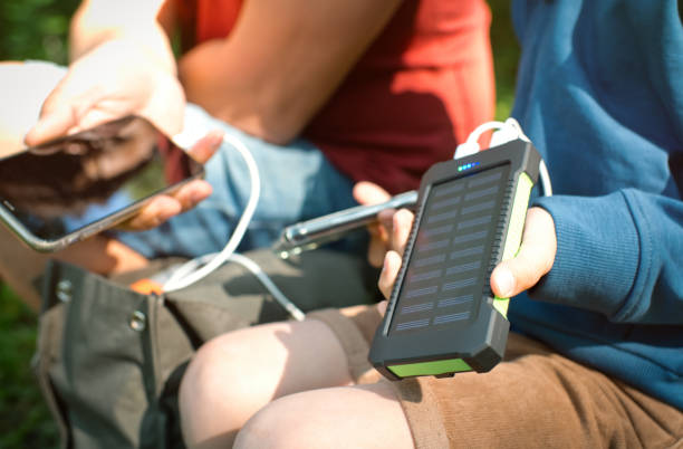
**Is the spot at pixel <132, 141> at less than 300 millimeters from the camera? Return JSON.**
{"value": false}

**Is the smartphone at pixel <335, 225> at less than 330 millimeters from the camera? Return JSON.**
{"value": false}

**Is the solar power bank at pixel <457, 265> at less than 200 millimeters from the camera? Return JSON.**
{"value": false}

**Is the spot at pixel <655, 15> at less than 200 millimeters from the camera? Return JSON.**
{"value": false}

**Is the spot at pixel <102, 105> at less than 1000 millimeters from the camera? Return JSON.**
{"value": true}

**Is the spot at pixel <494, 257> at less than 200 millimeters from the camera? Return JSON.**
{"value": false}

